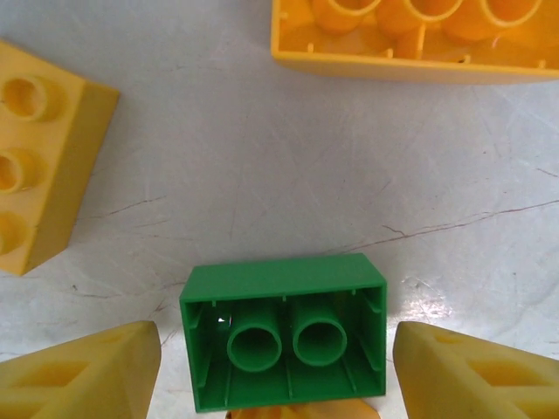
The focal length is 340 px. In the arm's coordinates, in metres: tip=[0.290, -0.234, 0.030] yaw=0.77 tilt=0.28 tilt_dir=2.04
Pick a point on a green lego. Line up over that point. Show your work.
Green lego: pixel (239, 309)
Going straight down, the gripper lands at: (277, 340)
Gap right in the image ≈ -0.010 m
Gap up in the image ≈ 0.011 m
Image right, in the arm's axes = (cos(yaw), sin(yaw)) = (cos(0.77), sin(0.77)) = (0.718, 0.696)
Image up, in the arm's axes = (-sin(yaw), cos(yaw)) = (-0.696, 0.718)
Move = gap right × image right + gap up × image up = -0.010 × (0.718, 0.696) + 0.011 × (-0.696, 0.718) = (-0.015, 0.001) m
Goal = tip + move = (0.290, -0.234) + (-0.015, 0.001) = (0.275, -0.233) m
Length of the move = √((-0.015)² + 0.001²) = 0.015 m
Lined up already (within 0.02 m)? 0.015 < 0.02, so yes
